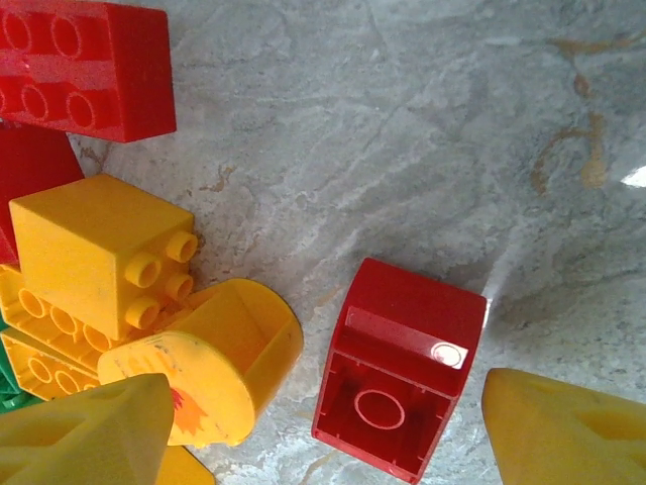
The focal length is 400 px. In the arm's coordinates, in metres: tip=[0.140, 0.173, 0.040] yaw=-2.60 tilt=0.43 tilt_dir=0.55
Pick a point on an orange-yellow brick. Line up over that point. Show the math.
Orange-yellow brick: pixel (106, 248)
Going straight down, the gripper lands at: (338, 375)
Gap right in the picture ≈ -0.062 m
Gap up in the picture ≈ 0.028 m
Picture right, in the arm's axes = (cos(yaw), sin(yaw)) = (cos(-2.60), sin(-2.60)) = (-0.857, -0.516)
Picture up, in the arm's axes = (-sin(yaw), cos(yaw)) = (0.516, -0.857)
Move = gap right × picture right + gap up × picture up = -0.062 × (-0.857, -0.516) + 0.028 × (0.516, -0.857) = (0.068, 0.008) m
Target = tip + move = (0.140, 0.173) + (0.068, 0.008) = (0.208, 0.181) m
Length of the move = √(0.068² + 0.008²) = 0.068 m
Already lined up (within 0.02 m)? 0.068 ≥ 0.02, so no
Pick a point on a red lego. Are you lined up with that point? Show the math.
Red lego: pixel (407, 332)
Going straight down, the gripper lands at: (338, 375)
Gap right in the picture ≈ 0.016 m
Gap up in the picture ≈ 0.016 m
Picture right, in the arm's axes = (cos(yaw), sin(yaw)) = (cos(-2.60), sin(-2.60)) = (-0.857, -0.516)
Picture up, in the arm's axes = (-sin(yaw), cos(yaw)) = (0.516, -0.857)
Move = gap right × picture right + gap up × picture up = 0.016 × (-0.857, -0.516) + 0.016 × (0.516, -0.857) = (-0.005, -0.022) m
Target = tip + move = (0.140, 0.173) + (-0.005, -0.022) = (0.135, 0.151) m
Length of the move = √((-0.005)² + (-0.022)²) = 0.023 m
Lined up (within 0.02 m)? 0.023 ≥ 0.02, so no
